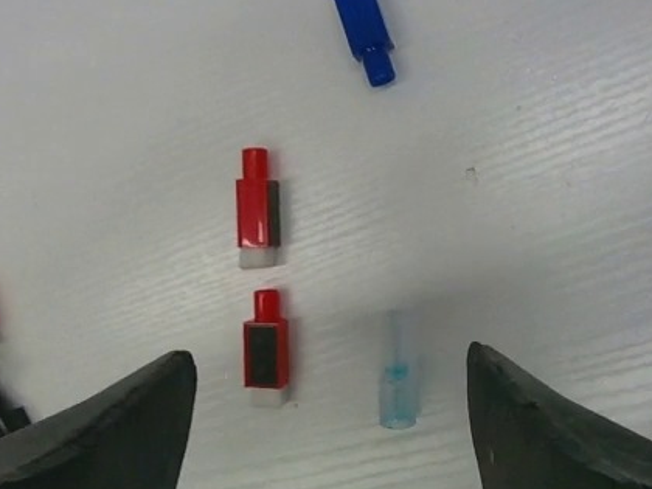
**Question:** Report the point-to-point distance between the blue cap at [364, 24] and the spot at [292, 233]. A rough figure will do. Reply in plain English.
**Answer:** The estimated distance from the spot at [292, 233] to the blue cap at [364, 24] is 7 cm.

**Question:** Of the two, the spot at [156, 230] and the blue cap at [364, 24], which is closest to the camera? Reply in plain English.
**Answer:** Comparing the spot at [156, 230] with the blue cap at [364, 24], the nearer to the camera is the blue cap at [364, 24].

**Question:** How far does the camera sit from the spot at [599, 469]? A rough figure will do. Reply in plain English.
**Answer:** The spot at [599, 469] has a depth from the camera of 7 cm.

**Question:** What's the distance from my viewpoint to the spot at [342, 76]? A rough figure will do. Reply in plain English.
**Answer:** Measured from the camera, the spot at [342, 76] is 21 cm away.

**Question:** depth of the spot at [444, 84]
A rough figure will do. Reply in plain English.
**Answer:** In this image, the depth of the spot at [444, 84] is roughly 20 cm.

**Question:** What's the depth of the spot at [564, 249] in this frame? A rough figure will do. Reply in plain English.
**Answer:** The camera is separated from the spot at [564, 249] by 19 cm.

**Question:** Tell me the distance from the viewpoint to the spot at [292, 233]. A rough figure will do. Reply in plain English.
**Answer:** In camera coordinates, the spot at [292, 233] has a depth of 21 cm.

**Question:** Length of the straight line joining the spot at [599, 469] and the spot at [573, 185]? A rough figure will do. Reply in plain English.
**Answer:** The distance of the spot at [599, 469] from the spot at [573, 185] is about 13 cm.

